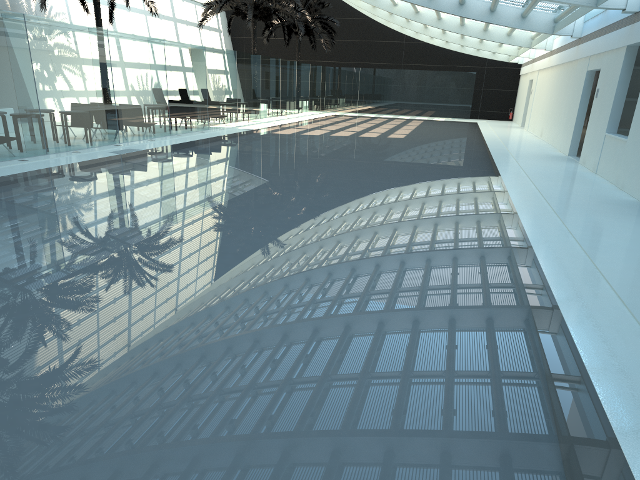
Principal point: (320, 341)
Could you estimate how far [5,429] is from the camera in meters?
2.80

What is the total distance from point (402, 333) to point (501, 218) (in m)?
4.71

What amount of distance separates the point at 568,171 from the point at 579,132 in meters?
3.93

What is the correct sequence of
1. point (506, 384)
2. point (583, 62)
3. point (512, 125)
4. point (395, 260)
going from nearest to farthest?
1. point (506, 384)
2. point (395, 260)
3. point (583, 62)
4. point (512, 125)

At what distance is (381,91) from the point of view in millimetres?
34220

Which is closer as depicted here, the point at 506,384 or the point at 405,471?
the point at 405,471

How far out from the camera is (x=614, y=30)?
1273cm

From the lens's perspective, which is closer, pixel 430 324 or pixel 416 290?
pixel 430 324

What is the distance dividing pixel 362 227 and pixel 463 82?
100 ft

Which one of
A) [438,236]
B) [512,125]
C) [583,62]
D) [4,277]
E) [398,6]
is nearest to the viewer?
[4,277]

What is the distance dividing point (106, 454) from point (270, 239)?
4.14m

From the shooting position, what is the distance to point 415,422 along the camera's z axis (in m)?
3.01

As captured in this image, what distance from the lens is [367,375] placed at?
3472mm

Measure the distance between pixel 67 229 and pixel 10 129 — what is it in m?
6.07

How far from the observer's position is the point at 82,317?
4.12 metres

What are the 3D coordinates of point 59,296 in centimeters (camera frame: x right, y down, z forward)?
(-215, -37, 449)

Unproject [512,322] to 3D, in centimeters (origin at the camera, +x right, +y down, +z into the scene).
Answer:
(154, -15, 437)

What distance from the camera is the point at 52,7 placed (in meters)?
20.5

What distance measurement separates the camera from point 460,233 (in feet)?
23.1

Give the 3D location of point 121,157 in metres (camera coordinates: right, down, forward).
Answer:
(-4.49, -4.17, 12.32)

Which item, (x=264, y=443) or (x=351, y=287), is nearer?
(x=264, y=443)

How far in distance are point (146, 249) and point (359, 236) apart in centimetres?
251

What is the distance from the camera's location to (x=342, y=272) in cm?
536
